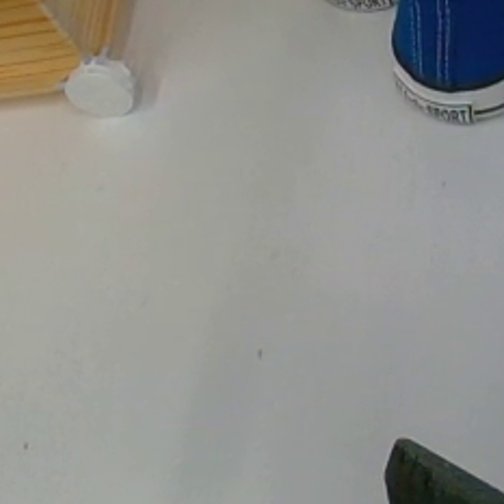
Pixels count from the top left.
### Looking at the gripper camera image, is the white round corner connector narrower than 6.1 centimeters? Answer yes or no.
yes

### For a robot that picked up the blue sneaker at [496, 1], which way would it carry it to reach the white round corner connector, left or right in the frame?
left

